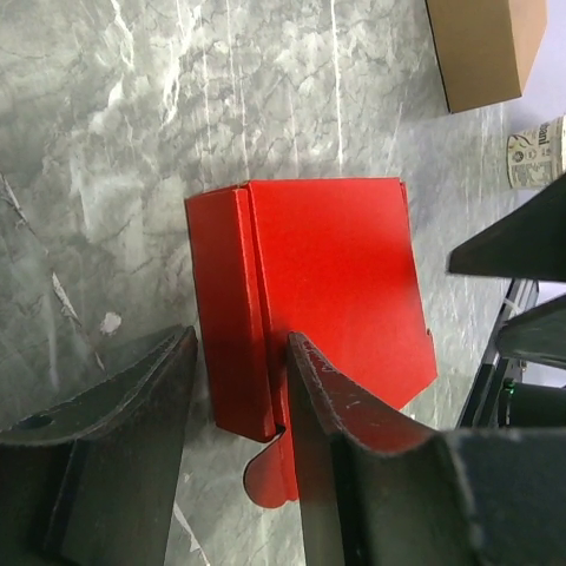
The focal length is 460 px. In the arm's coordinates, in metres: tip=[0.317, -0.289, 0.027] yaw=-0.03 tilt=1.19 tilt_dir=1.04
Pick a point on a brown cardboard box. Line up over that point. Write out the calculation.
Brown cardboard box: at (488, 40)
Spot straight below the gripper: (237, 340)
Gap right in the picture ≈ 0.228 m
Gap up in the picture ≈ 0.204 m
Picture right, in the arm's axes = (cos(yaw), sin(yaw)) = (cos(-0.03), sin(-0.03)) = (1.000, -0.030)
Picture up, in the arm's axes = (-sin(yaw), cos(yaw)) = (0.030, 1.000)
Move = gap right · picture right + gap up · picture up = 0.228 · (1.000, -0.030) + 0.204 · (0.030, 1.000) = (0.234, 0.197) m
Goal = tip + move = (0.317, -0.289) + (0.234, 0.197) = (0.551, -0.092) m
Length of the move = √(0.234² + 0.197²) = 0.306 m
Already lined up (within 0.02 m)? 0.306 ≥ 0.02, so no
